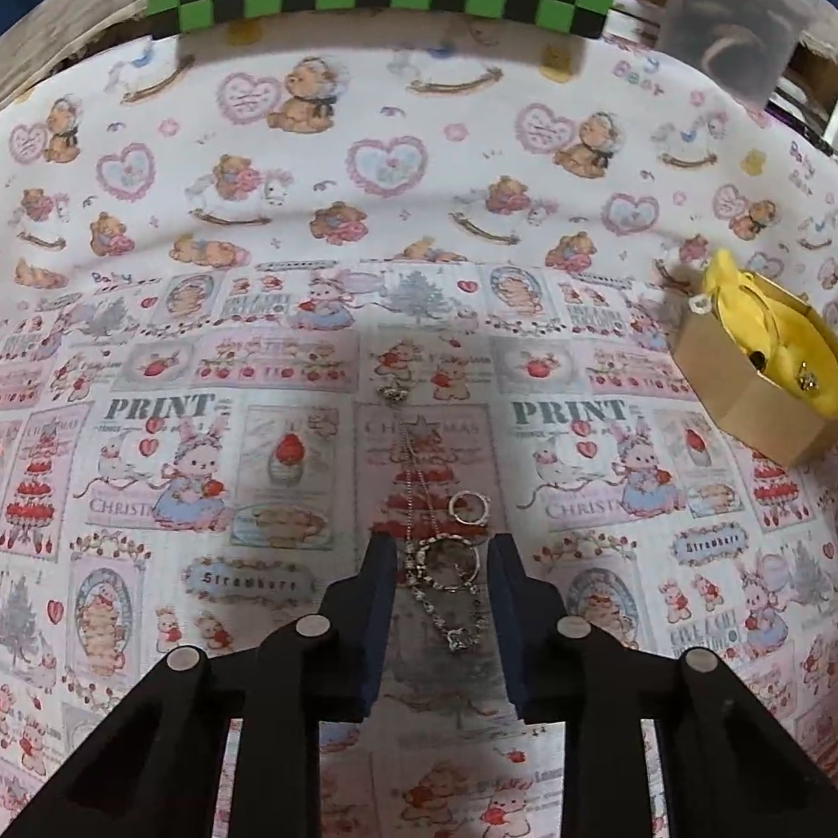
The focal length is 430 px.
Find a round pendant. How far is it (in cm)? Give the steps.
Pixel: (445, 559)
Edges: (447, 534), (447, 592)
Size in pixels = 592 - 534 = 58 px
Actual size ≈ 2.0 cm
Distance = focal length × actual size / size in pixels = 430 × 2.0 / 58 = 14.8 cm
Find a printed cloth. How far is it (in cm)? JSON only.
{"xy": [183, 263], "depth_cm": 20.2}
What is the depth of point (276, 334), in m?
0.182
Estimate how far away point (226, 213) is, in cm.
17.7
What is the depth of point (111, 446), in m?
0.141
